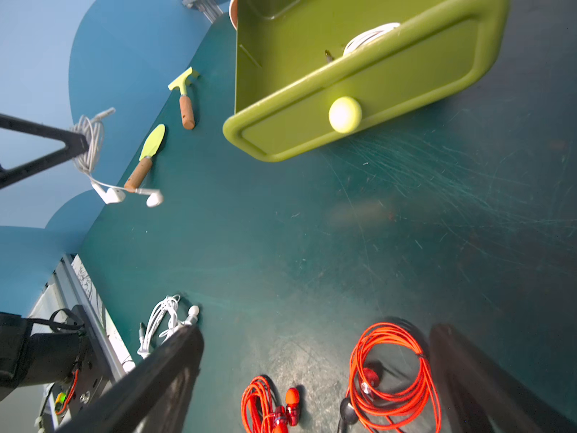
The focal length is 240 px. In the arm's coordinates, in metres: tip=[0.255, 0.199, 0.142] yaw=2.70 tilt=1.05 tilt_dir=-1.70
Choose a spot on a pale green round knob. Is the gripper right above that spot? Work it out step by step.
Pale green round knob: at (346, 109)
Going straight down, the gripper lands at: (386, 348)
Offset right in the image: about 0.017 m (as if seen from straight overhead; perspective puts the point's pixel left of the landing spot)
Offset up in the image: about 0.140 m
Image right, in the arm's axes = (cos(yaw), sin(yaw)) = (cos(2.70), sin(2.70)) = (-0.904, 0.427)
Image up, in the arm's axes = (-sin(yaw), cos(yaw)) = (-0.427, -0.904)
Move = offset right * image right + offset up * image up = 0.017 * (-0.904, 0.427) + 0.140 * (-0.427, -0.904) = (-0.075, -0.119) m
Target = tip + move = (0.255, 0.199) + (-0.075, -0.119) = (0.180, 0.080) m
Distance to move = sqrt((-0.075)^2 + (-0.119)^2) = 0.141 m
Lined up (within 0.02 m)? 0.141 >= 0.02, so no
